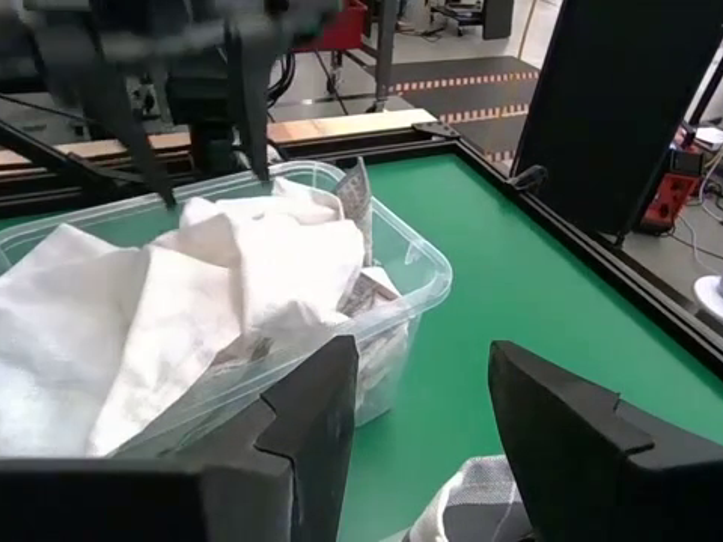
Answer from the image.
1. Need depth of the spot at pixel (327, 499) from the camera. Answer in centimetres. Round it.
8 cm.
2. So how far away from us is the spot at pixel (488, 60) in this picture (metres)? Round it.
4.00 m.
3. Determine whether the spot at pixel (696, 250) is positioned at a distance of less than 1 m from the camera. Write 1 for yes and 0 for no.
0
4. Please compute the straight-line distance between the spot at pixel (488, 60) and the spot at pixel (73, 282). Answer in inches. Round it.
170 in.
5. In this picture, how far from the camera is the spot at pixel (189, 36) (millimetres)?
239 mm.
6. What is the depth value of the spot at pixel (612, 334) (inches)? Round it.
19 in.
